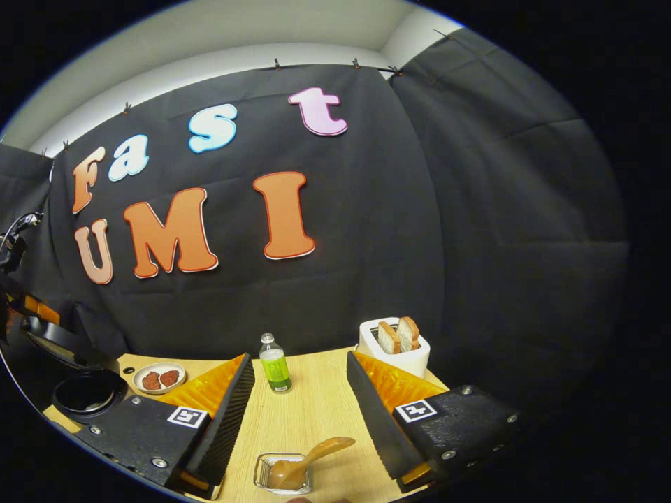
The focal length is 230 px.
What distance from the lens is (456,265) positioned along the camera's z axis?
70.7cm

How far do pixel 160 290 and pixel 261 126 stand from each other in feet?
2.437

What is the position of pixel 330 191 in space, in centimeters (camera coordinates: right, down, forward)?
(-0.9, -21.3, 68.0)

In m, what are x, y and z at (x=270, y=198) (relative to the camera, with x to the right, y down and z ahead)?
(-0.193, -0.185, 0.645)

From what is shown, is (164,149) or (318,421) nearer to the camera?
(318,421)

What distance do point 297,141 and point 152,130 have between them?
1.926 ft

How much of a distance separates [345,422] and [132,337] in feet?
2.898

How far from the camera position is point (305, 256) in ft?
2.243

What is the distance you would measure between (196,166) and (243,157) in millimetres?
165

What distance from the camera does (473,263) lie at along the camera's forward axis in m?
0.643

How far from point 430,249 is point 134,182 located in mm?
1123

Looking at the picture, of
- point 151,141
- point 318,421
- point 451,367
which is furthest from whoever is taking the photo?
point 451,367

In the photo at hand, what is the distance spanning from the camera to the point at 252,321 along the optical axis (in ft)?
2.186

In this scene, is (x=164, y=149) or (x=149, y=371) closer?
(x=149, y=371)

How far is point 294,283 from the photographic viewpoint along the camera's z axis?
2.245 ft

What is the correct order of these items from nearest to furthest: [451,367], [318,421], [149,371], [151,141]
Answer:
[318,421]
[149,371]
[151,141]
[451,367]

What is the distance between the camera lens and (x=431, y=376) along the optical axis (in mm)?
449

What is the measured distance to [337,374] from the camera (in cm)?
53.8

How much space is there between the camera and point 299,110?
2.073ft

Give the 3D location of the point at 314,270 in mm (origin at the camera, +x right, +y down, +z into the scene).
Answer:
(-64, 66, 693)

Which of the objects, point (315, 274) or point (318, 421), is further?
point (315, 274)

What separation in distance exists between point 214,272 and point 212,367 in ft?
1.256

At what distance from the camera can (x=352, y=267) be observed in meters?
0.716
